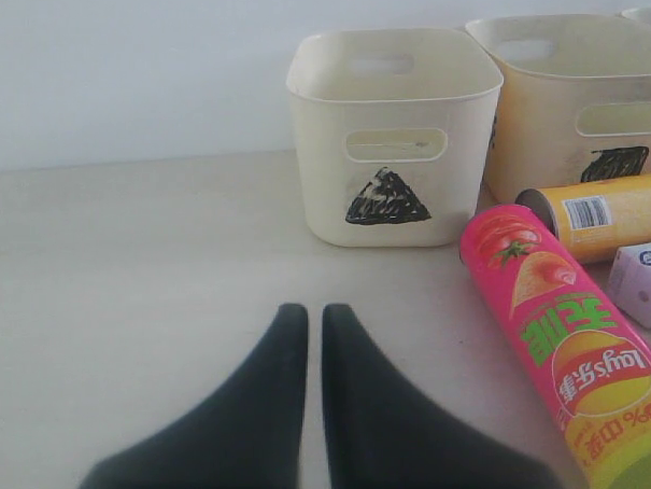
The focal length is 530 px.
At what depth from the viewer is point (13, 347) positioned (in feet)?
1.31

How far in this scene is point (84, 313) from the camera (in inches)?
16.82

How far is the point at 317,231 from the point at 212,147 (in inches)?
9.74

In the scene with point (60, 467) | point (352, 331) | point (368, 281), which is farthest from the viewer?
point (368, 281)

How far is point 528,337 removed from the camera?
12.91 inches

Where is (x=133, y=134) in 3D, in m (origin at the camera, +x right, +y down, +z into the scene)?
(-0.232, -0.134, 0.638)

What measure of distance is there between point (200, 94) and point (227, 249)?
0.748 ft

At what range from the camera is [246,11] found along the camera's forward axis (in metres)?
0.57

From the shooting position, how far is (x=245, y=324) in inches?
16.06

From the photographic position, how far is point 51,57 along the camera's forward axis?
0.58 m

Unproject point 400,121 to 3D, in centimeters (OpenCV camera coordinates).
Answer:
(5.6, -9.1, 38.7)

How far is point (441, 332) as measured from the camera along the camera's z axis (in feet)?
1.29

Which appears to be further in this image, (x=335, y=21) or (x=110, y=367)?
(x=335, y=21)

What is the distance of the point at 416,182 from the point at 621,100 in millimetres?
168

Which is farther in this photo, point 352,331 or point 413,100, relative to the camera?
point 413,100

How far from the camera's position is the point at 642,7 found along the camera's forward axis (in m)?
0.62

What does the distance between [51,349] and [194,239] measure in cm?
15.9

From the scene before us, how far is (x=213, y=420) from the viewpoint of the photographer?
0.07 m

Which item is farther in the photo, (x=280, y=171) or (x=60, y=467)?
(x=280, y=171)

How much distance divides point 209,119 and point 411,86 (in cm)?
24.5

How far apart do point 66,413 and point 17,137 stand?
1.353 ft

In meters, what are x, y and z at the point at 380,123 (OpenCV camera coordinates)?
(0.041, -0.090, 0.389)

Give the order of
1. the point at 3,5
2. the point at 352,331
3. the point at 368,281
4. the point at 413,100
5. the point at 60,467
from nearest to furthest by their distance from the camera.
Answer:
the point at 352,331
the point at 60,467
the point at 413,100
the point at 368,281
the point at 3,5
